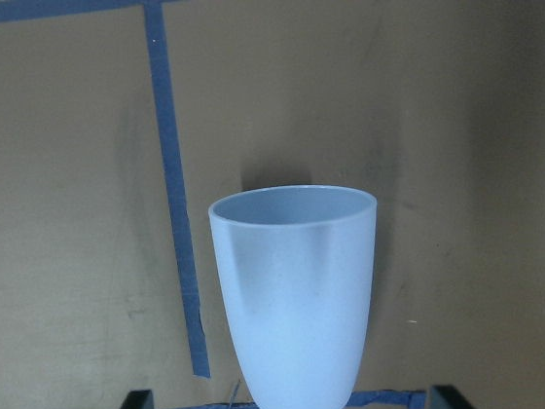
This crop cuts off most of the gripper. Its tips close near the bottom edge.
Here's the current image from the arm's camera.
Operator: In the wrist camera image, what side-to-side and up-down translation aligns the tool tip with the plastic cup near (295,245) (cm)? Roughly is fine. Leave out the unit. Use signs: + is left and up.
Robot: 0, 5
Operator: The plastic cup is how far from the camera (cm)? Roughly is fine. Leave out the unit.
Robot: 18
